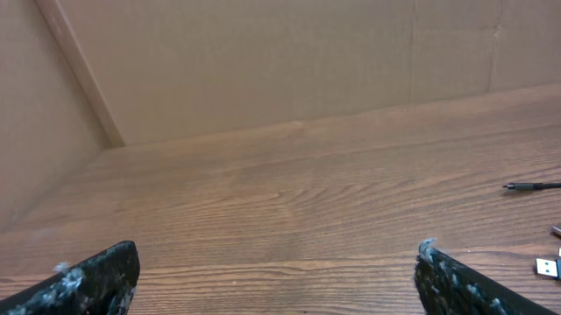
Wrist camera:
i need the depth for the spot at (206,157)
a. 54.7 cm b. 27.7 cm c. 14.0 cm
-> a.
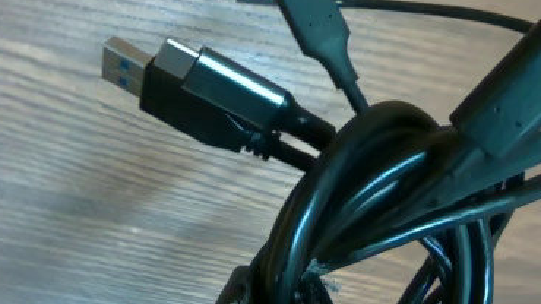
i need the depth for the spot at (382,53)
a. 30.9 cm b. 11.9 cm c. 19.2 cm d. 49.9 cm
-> a.
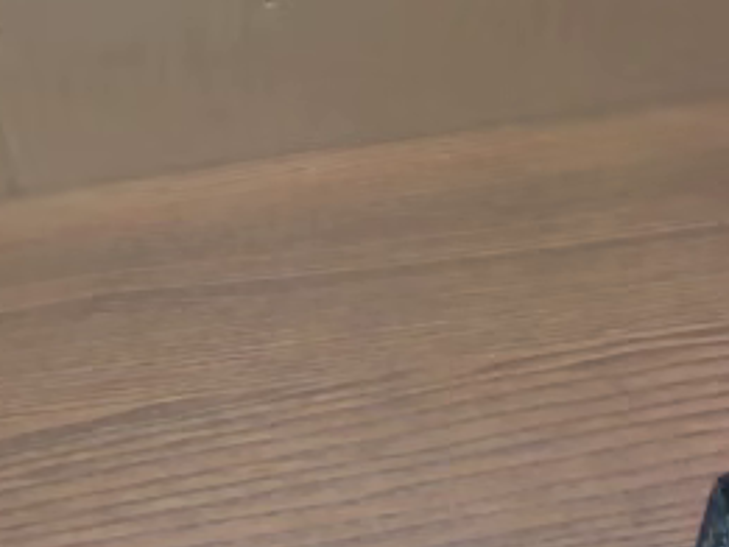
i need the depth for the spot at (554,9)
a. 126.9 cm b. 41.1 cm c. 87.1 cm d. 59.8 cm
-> d.
